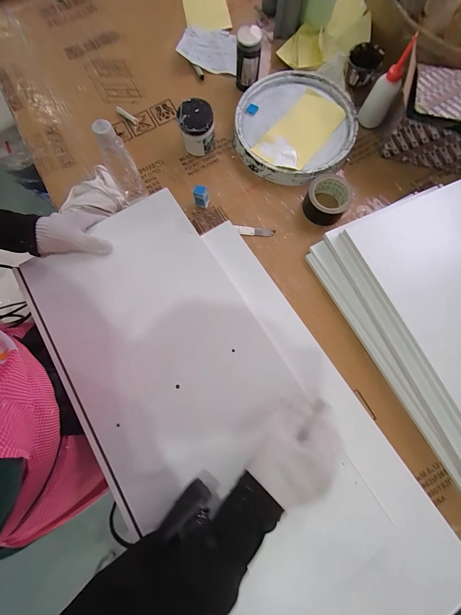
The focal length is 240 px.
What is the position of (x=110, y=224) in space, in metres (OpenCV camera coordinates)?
(-0.203, -0.140, 0.411)

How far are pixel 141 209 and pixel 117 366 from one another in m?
0.265

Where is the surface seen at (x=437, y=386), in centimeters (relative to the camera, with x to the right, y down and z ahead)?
(38.7, 14.8, 45.5)

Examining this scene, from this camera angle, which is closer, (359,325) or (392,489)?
(392,489)

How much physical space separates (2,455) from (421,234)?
74.7cm

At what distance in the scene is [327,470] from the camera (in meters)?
0.269

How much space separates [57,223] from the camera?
0.379 m

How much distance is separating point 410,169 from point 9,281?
110.0cm

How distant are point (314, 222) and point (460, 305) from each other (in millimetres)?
369

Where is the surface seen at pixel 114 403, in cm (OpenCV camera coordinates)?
(-16.4, 13.6, 34.5)

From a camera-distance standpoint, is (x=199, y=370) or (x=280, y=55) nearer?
(x=199, y=370)

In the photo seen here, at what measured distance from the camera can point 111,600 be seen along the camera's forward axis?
0.728 ft

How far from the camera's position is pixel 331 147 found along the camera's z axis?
22.28 inches

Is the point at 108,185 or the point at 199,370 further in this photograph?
the point at 108,185

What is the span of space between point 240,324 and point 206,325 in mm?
52

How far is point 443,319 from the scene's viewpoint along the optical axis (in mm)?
559

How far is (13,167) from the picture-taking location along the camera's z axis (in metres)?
1.024

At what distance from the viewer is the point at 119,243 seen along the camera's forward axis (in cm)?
40.3

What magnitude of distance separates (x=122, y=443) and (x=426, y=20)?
94.4 centimetres

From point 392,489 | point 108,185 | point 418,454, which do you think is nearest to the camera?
point 392,489

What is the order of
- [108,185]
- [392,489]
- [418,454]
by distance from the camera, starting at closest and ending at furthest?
[392,489] < [418,454] < [108,185]

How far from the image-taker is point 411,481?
13.03 inches

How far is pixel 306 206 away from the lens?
549 mm
